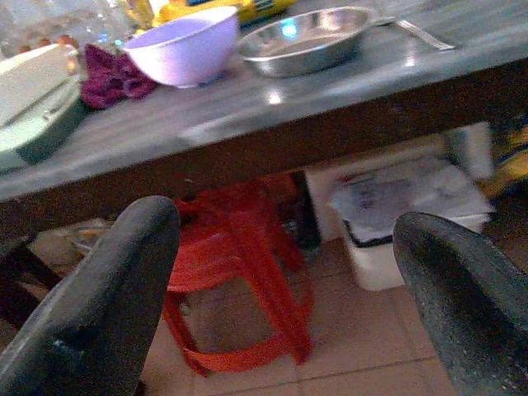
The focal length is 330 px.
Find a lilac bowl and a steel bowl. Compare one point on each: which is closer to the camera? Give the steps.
Lilac bowl: at (184, 53), depth ≈ 36.7 cm
Steel bowl: at (305, 43), depth ≈ 40.8 cm
Depths: 36.7 < 40.8
Closer to the camera: lilac bowl
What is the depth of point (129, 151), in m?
0.349
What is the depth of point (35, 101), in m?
0.455
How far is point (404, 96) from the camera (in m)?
0.310
